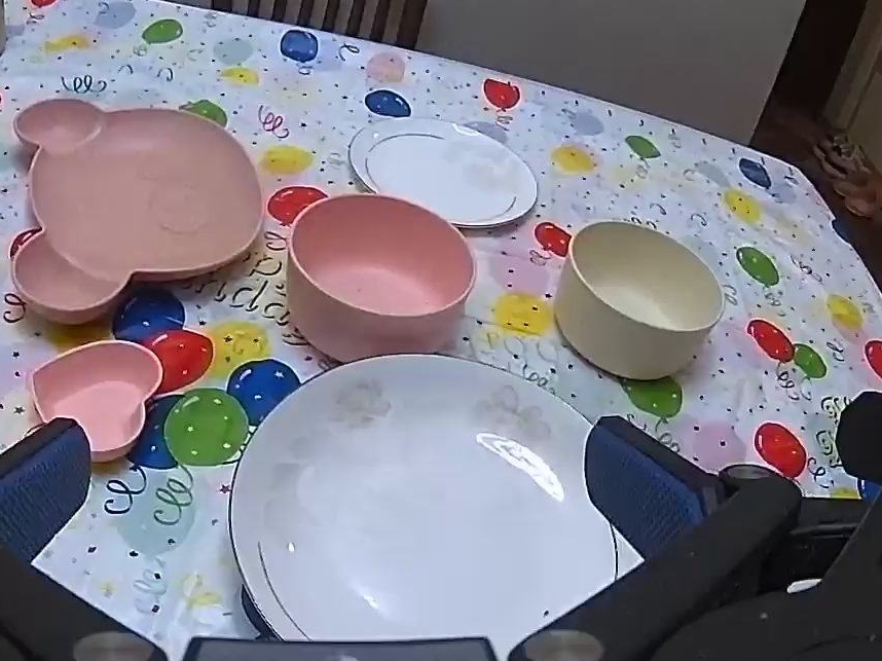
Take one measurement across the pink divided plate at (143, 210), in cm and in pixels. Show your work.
Physical span ≈ 15.4 cm
Edges: (32, 209), (260, 214)
Apparent span = √((260 - 32)² + (214 - 209)²) = 228 px
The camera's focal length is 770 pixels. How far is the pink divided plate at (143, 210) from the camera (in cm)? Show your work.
Depth = focal length × physical span / apparent span = 770 × 15.4 / 228 = 52.0 cm
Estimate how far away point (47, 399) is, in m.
0.383
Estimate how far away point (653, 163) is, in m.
0.717
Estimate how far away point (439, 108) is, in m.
0.728
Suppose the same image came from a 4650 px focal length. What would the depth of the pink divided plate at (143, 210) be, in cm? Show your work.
Depth = focal length × physical span / apparent span = 4650 × 15.4 / 228 = 314.1 cm
